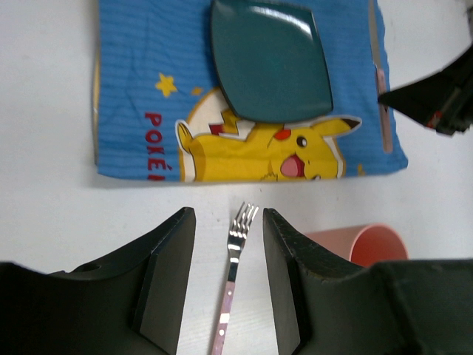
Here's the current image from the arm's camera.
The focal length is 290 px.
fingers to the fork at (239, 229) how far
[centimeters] 22.8 centimeters
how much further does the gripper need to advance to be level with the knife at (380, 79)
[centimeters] 29.9 centimeters
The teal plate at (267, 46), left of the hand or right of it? right
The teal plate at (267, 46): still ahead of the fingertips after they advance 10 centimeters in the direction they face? yes
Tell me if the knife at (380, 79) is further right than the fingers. yes
